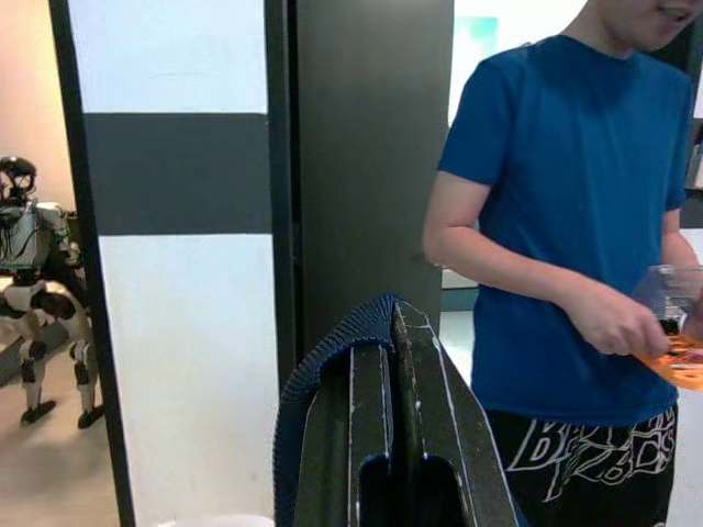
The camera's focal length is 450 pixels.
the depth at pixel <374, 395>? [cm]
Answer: About 7.3 cm
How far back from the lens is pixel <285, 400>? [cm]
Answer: About 8.8 cm
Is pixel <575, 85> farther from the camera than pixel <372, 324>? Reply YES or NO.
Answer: YES
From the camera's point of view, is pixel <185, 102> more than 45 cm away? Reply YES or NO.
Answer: YES
